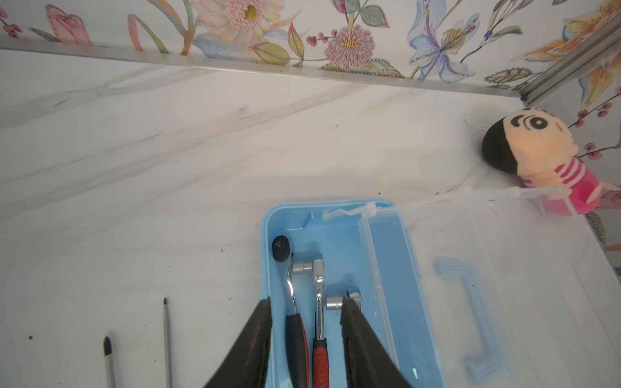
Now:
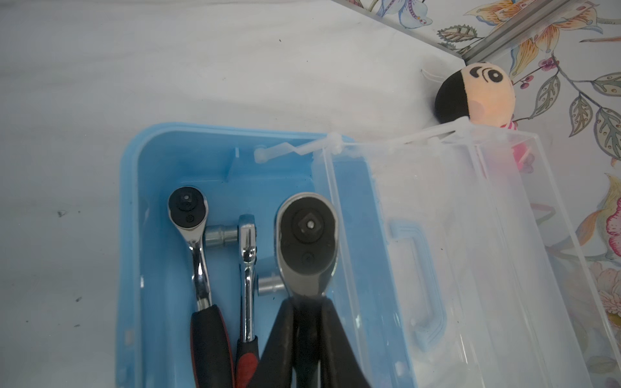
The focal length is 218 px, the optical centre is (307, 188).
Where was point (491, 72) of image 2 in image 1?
[534, 120]
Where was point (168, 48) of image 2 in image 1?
[269, 148]
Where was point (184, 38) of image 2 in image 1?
[278, 139]
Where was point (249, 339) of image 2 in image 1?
[321, 338]
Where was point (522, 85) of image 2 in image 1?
[599, 114]
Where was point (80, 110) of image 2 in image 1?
[229, 193]
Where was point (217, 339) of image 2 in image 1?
[301, 333]
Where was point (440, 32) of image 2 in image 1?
[486, 78]
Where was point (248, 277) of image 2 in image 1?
[319, 295]
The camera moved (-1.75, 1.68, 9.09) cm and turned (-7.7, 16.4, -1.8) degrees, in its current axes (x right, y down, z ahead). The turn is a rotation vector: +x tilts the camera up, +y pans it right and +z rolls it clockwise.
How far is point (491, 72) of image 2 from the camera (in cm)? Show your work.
In image 1: (534, 120)
Lens distortion: small, but non-square pixels can throw off triangulation
Depth ≈ 30.5 cm
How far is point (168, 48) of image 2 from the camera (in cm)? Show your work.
In image 1: (269, 148)
Lens distortion: small, but non-square pixels can throw off triangulation
Depth ≈ 19.7 cm
